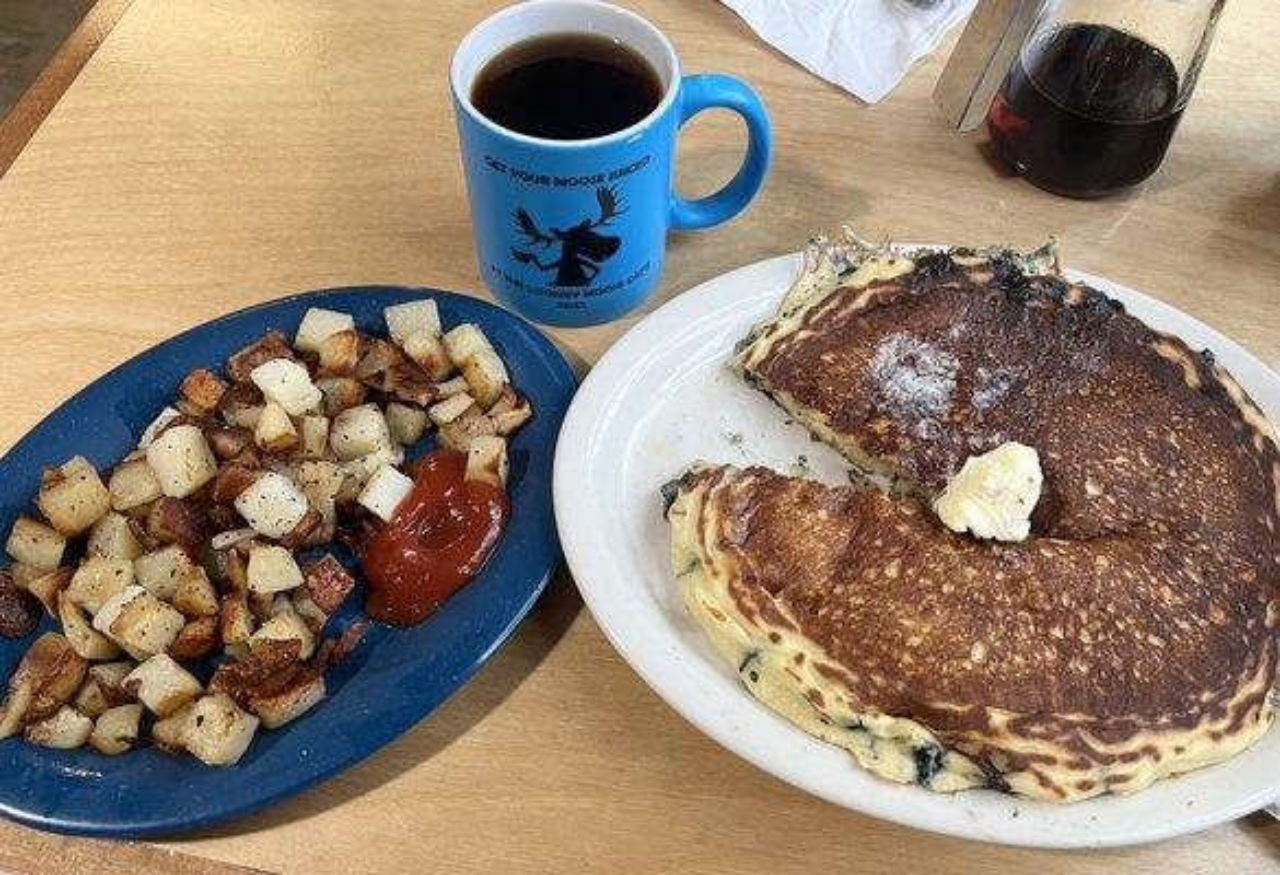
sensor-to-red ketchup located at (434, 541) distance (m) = 0.63
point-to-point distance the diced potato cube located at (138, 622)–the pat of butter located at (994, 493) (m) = 0.30
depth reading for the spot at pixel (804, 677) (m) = 0.58
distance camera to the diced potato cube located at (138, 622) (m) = 0.59
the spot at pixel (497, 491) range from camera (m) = 0.64
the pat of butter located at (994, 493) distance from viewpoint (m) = 0.60
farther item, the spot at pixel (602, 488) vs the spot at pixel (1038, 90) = spot at pixel (1038, 90)
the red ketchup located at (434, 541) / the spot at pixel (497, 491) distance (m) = 0.03
